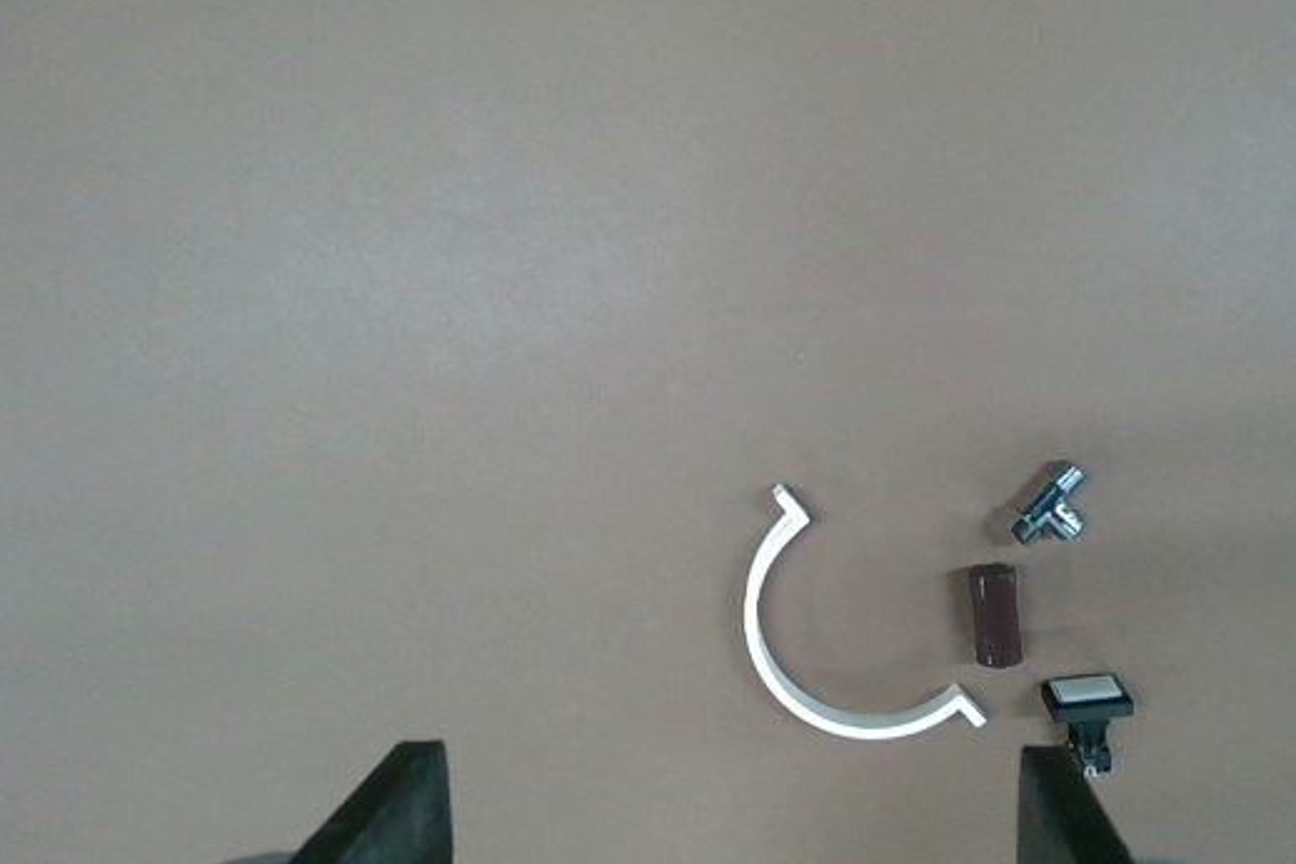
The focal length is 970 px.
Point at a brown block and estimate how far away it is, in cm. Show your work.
Location: (992, 613)
Edge pixels: (991, 566), (999, 668)
Apparent size = √((999 − 991)² + (668 − 566)²) = 102 px
True size ≈ 6.5 cm
Depth = focal length × true size ÷ apparent size = 970 × 6.5 ÷ 102 = 61.8 cm
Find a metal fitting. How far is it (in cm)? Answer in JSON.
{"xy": [1055, 503], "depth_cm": 60.6}
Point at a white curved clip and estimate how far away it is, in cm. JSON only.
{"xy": [792, 690], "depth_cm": 62.7}
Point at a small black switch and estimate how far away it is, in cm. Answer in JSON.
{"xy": [1087, 705], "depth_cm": 60.8}
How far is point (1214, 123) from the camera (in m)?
0.599
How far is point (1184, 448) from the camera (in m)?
0.621
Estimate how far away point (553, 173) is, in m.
0.600
